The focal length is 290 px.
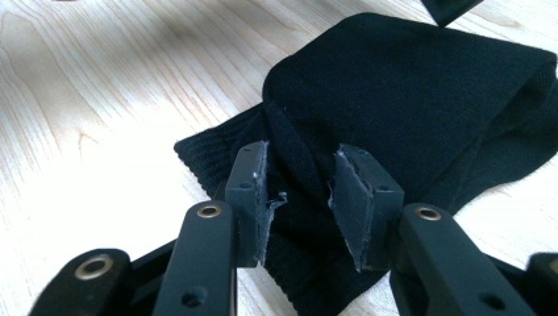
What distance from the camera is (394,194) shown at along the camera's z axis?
7.3 cm

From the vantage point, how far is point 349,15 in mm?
173

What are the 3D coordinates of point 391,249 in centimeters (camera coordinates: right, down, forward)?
(3.0, 2.4, 7.5)

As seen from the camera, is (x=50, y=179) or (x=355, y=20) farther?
(x=355, y=20)

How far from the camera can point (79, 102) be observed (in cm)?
15.4

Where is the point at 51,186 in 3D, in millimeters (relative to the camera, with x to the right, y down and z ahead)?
(-106, 13, 133)

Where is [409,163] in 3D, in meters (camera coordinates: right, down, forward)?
(0.048, 0.002, 0.104)

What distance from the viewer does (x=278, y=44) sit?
16.5 cm

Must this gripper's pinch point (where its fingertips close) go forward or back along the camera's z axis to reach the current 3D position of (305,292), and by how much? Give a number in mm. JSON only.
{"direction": "back", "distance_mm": 22}

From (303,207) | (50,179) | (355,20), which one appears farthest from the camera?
(355,20)

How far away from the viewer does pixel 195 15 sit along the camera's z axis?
179 mm

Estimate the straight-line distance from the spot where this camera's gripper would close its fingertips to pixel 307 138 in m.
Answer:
0.019

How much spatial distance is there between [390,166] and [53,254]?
0.465ft

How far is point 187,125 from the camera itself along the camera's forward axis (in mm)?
144

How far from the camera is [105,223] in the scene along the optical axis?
12.4 centimetres

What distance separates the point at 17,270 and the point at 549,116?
0.228m

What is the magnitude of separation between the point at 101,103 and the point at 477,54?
0.608 ft

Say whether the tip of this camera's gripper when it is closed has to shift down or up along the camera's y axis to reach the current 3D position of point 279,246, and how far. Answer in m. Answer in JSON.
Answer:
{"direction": "down", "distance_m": 0.022}

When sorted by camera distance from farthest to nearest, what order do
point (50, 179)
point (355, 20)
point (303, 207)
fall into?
point (355, 20)
point (50, 179)
point (303, 207)

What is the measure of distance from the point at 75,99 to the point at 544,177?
0.230 m

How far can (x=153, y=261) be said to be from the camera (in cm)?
6.6

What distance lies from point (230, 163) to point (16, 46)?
0.170 meters

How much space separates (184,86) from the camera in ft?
0.507

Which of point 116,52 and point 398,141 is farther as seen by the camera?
point 116,52

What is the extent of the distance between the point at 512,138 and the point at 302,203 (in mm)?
90

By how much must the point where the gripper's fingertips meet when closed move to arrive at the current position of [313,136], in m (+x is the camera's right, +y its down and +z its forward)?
(0.006, -0.018, 0.009)
